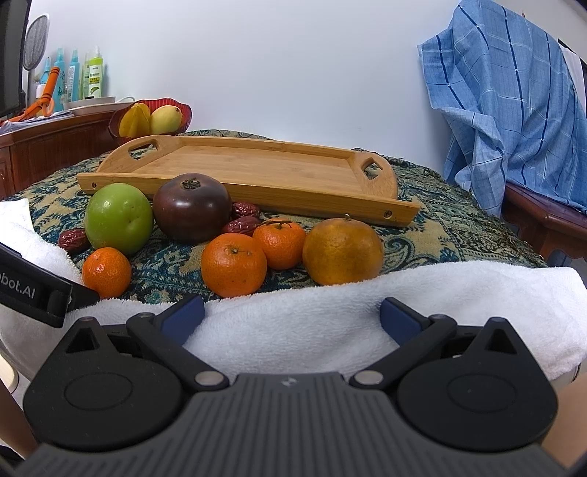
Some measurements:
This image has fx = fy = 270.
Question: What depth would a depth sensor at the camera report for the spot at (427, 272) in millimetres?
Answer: Around 171 mm.

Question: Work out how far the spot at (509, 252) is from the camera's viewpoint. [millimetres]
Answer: The spot at (509, 252) sits about 251 mm away.

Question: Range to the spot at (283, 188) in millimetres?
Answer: About 243 mm from the camera.

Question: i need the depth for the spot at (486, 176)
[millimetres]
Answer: I'd estimate 496 mm.

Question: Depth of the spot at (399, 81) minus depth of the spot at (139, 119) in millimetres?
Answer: About 180 mm further away.

